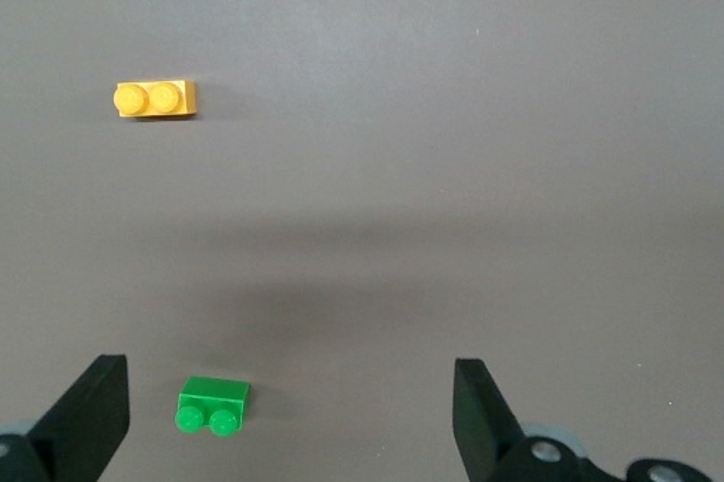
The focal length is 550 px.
The yellow block at column 168, row 97 stays where it is. Does the green brick at column 212, row 403 need to move up or down in the image to get there? Up.
Which way, right or left, must a person slide the green brick at column 212, row 403 in this image to put it in line with the gripper? Right.
Judging by the picture, is the gripper right of the yellow block at column 168, row 97 or left of it? Right.
